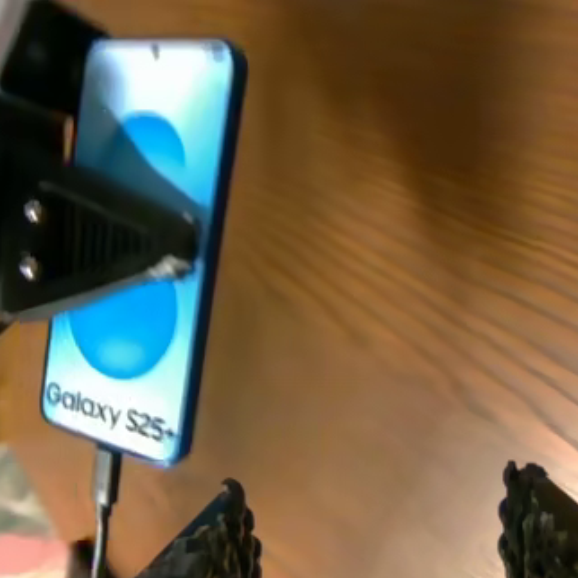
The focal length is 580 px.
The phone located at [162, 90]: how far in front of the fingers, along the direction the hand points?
15 cm

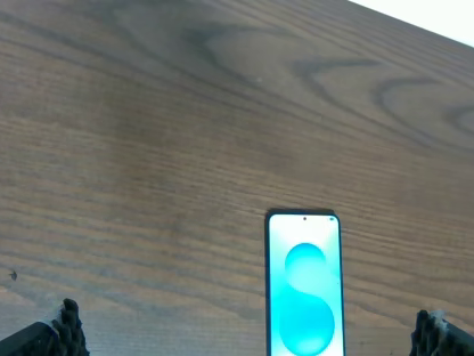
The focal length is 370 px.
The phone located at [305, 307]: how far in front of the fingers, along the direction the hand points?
19 cm

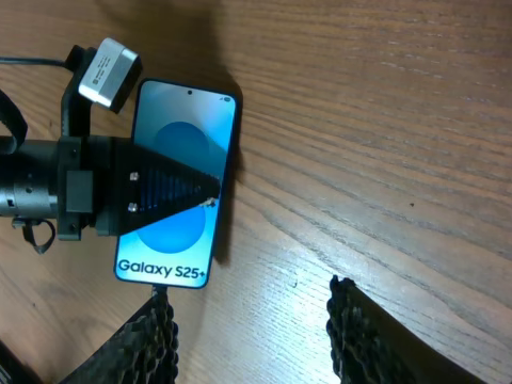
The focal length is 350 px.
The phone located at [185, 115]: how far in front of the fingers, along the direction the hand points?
19 cm

